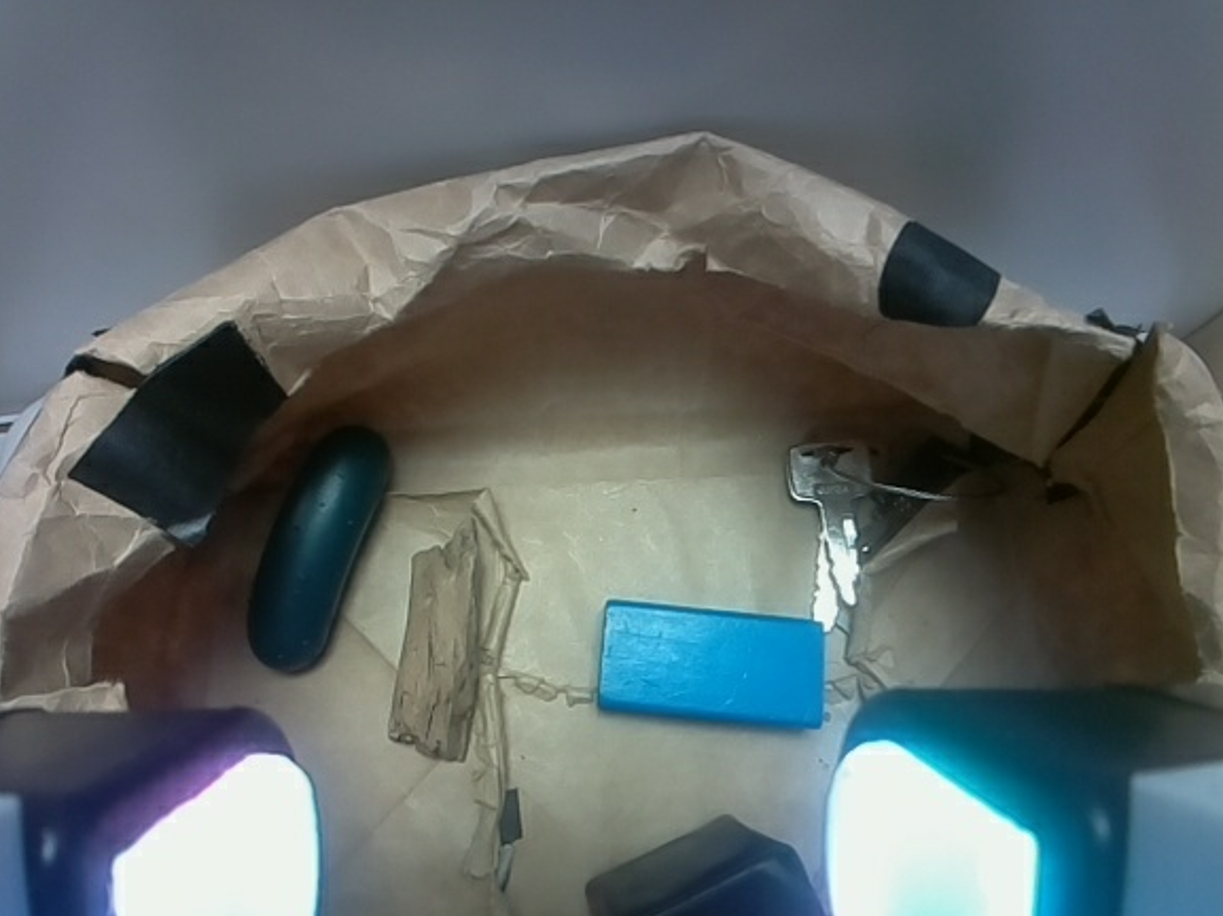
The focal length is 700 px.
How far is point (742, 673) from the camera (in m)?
0.193
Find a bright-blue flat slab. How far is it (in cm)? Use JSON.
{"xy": [711, 662], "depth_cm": 19.4}
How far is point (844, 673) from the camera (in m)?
0.204
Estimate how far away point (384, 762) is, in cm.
20.1
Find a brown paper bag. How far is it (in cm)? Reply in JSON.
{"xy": [607, 225], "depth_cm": 14.7}
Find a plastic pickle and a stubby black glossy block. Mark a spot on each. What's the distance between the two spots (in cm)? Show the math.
Plastic pickle: at (318, 548), depth ≈ 20.1 cm
Stubby black glossy block: at (702, 906), depth ≈ 15.6 cm
Gap across the image ≈ 12.9 cm
Depth gap = 20.1 − 15.6 = 4.5 cm
Total distance = √(gap across the image² + depth gap²) = √(12.9² + 4.5²) = 13.7 cm
